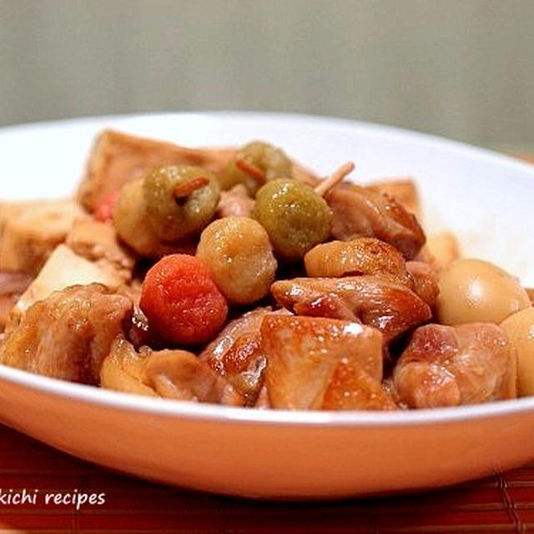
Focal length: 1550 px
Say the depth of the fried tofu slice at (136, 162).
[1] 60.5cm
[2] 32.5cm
1
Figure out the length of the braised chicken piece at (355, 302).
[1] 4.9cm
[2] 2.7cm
1
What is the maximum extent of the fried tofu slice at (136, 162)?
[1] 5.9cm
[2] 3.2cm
1
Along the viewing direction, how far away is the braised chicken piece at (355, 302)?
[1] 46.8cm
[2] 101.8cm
1
